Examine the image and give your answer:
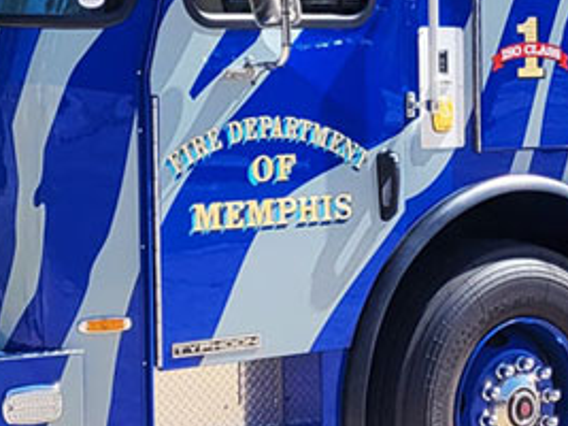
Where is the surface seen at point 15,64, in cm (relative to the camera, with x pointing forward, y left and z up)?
(598, 76, 42)

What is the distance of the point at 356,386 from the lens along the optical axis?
6422 millimetres

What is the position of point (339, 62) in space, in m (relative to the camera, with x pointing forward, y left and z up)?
(6.32, -0.17, 0.46)

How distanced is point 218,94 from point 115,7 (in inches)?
15.2

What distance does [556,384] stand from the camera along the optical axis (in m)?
6.93

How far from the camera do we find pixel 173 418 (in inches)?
243

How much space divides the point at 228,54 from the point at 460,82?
915 millimetres

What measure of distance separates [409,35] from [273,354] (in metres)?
1.09

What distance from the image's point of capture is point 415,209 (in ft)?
21.4

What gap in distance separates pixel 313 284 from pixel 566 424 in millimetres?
1174

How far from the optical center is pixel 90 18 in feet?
19.6

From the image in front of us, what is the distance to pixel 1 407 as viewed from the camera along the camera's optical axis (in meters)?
5.83

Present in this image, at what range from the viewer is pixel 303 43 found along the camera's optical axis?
6.24m

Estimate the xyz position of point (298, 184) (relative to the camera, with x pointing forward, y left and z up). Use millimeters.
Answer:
(6262, -46, 86)

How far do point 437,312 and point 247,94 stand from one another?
37.3 inches

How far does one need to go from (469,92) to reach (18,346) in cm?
166

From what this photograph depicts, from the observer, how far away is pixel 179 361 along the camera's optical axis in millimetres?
6054

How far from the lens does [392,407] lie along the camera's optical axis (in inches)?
253
